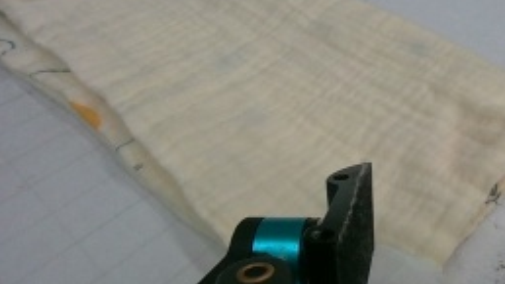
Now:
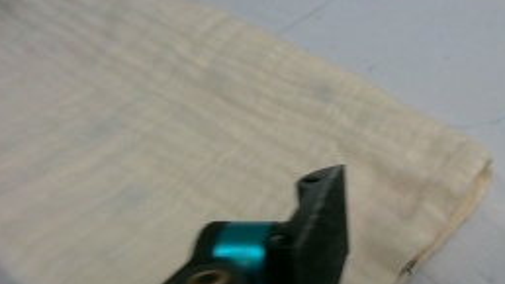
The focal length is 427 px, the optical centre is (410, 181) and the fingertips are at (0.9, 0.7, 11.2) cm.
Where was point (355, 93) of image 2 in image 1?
[446, 50]
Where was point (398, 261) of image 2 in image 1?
[488, 181]
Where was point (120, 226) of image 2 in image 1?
[245, 139]
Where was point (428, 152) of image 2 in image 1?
out of view
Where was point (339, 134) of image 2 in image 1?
[431, 79]
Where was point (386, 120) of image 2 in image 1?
[475, 72]
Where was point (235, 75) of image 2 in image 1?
[341, 27]
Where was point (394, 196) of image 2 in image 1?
[479, 127]
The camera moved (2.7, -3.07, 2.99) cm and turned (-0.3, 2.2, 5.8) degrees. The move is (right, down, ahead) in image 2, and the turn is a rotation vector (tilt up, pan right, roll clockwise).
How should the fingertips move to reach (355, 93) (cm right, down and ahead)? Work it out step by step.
Match in image 1: (446, 50)
Lens distortion: small
Corrected for the turn = (446, 50) rotated by (0.3, -2.2, -5.8) degrees = (416, 46)
Disparity in x = 416 - 355 = 61 px
Pixels from centre = 416 - 410 = 6 px
Depth = (focal length * move right - pixels from centre * move ahead) / disparity = (427 * 2.7 - 6 * 2.99) / 61 = (1152.9 - 17.94) / 61 = 1134.96 / 61 = 18.6 cm
Right of the camera = (x - centre x) * depth / focal length = (355 - 410) * 18.6 / 427 = -2.4 cm
Down from the camera = (y - centre y) * depth / focal length = (93 - 181) * 18.6 / 427 = -3.8 cm
Offset = (right, down, depth) - fingertips = (-2.4, -3.8, 18.6) - (0.9, 0.7, 11.2) = (-3.3, -4.5, 7.4) cm
Between the fingers? no
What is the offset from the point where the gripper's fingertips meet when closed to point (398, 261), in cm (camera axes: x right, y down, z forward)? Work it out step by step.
Match in image 1: (488, 181)
Lens distortion: small
Corrected for the turn = (488, 181) rotated by (0.3, -2.2, -5.8) degrees = (471, 172)
Disparity in y = 172 - 261 = -89 px
Pixels from centre = 172 - 181 = -9 px
Depth = (focal length * move down - pixels from centre * move ahead) / disparity = (427 * (-3.07) - (-9) * 2.99) / (-89) = (-1310.89 - (-26.91)) / (-89) = -1283.98 / (-89) = 14.4 cm
Right of the camera = (x - centre x) * depth / focal length = (398 - 410) * 14.4 / 427 = -0.4 cm
Down from the camera = (y - centre y) * depth / focal length = (261 - 181) * 14.4 / 427 = 2.7 cm
Offset = (right, down, depth) - fingertips = (-0.4, 2.7, 14.4) - (0.9, 0.7, 11.2) = (-1.3, 2.0, 3.2) cm
Between the fingers? no
